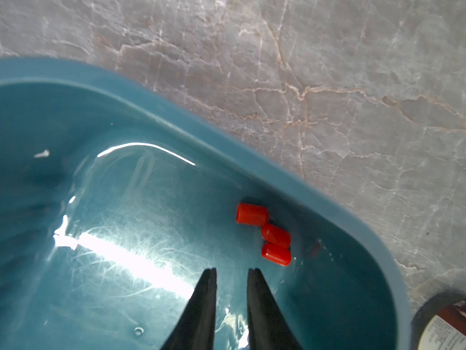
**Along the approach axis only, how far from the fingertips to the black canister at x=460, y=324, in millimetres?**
12mm

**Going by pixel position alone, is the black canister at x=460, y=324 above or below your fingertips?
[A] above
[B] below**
B

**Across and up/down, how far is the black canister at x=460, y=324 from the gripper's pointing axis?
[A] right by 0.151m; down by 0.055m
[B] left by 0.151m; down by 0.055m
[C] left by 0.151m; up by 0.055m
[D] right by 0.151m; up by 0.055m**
A

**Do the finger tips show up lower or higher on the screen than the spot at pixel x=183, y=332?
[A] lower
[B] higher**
B

